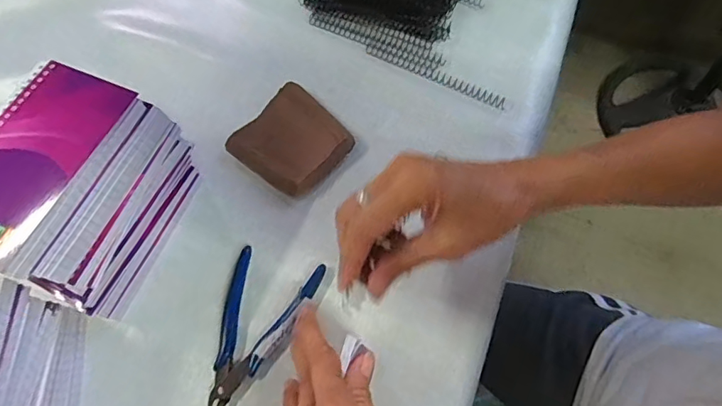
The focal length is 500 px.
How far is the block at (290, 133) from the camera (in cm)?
44.9
